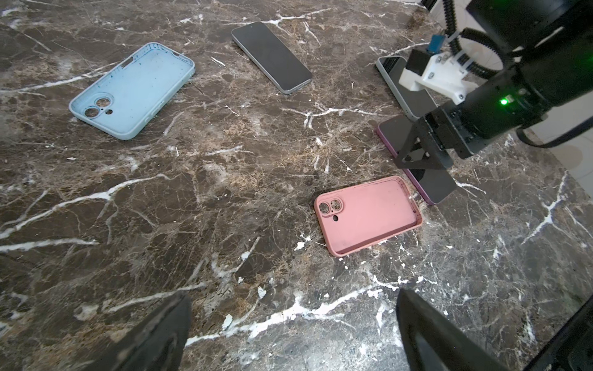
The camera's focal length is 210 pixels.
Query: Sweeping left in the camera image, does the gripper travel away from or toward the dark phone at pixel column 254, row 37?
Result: toward
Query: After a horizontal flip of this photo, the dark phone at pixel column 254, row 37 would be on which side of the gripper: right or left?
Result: right
